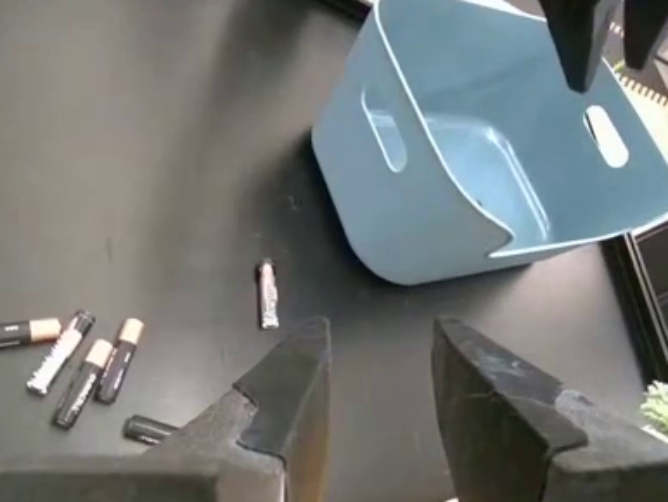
- Going by the picture, should the black copper-tipped battery located at [130, 333] be shifted left or right to make it more off-centre?
- Left
- Hauling the black-and-copper battery located at [14, 333] over to the black copper-tipped battery located at [130, 333], which side of the black-and-copper battery located at [14, 333] is the leading side, left or right?
- Right
- If the photo were mistakenly rotated 180 degrees and then flipped left-to-right, which side of centre would the black-and-copper battery located at [14, 333] be on, right or left?
- Left
